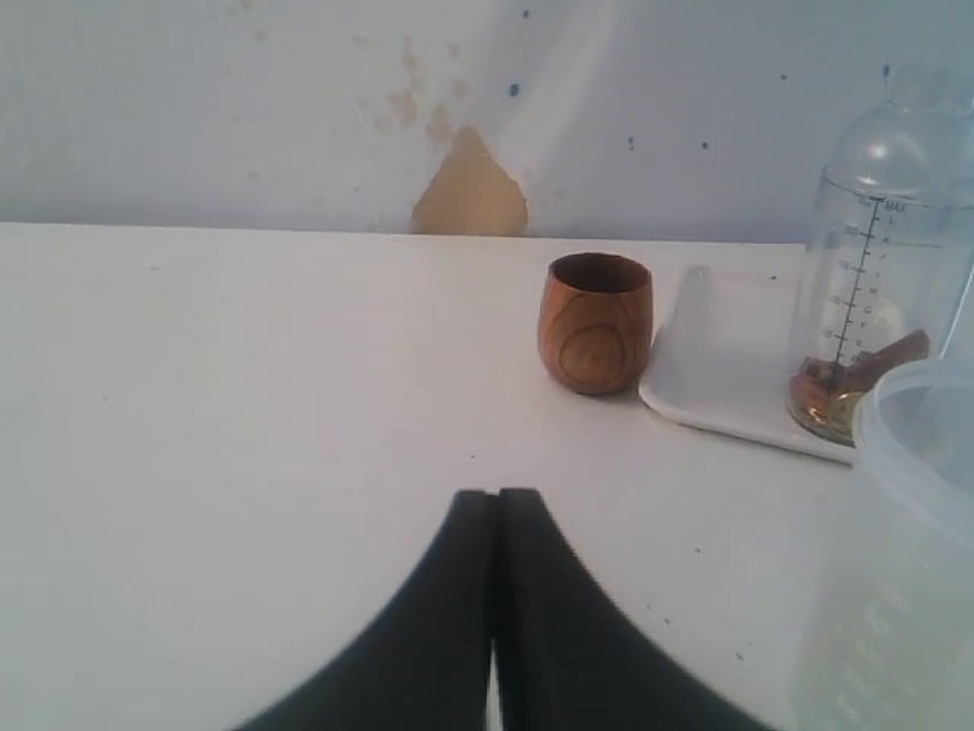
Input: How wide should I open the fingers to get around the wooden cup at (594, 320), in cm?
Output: 6.1 cm
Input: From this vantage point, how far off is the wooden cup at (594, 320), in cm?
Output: 39.4 cm
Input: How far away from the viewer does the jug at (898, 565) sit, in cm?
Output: 20.8 cm
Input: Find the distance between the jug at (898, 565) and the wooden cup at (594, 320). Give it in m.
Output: 0.207 m
